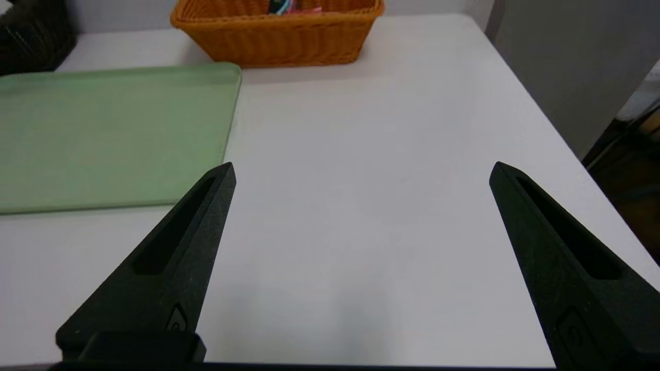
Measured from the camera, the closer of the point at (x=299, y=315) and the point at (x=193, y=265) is the point at (x=193, y=265).
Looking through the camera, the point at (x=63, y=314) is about 11 in away.
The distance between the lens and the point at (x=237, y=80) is 19 in.
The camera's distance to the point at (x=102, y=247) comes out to 12 in.
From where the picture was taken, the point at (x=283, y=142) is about 16 in away.
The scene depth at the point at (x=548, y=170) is 14 in.
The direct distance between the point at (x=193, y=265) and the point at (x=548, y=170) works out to 15 in.
